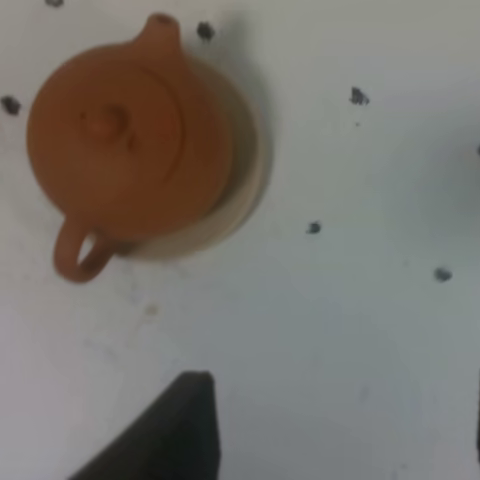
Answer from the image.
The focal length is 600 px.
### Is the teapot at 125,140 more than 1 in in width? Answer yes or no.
yes

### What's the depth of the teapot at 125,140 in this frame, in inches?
9.6 in

